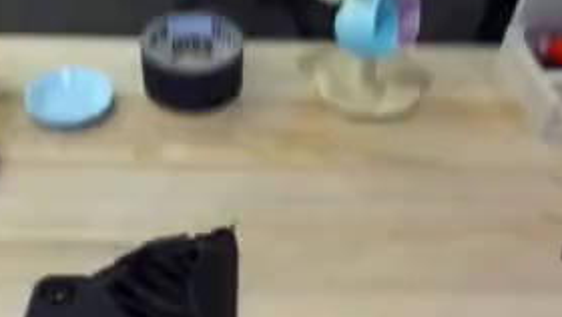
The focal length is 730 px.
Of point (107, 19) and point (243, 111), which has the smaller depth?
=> point (243, 111)
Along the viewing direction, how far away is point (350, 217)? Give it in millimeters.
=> 580 mm
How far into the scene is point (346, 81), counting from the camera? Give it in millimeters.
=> 699 mm
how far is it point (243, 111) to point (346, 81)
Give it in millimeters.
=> 104 mm
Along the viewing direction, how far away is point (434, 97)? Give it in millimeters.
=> 702 mm
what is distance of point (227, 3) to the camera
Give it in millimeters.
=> 2398 mm
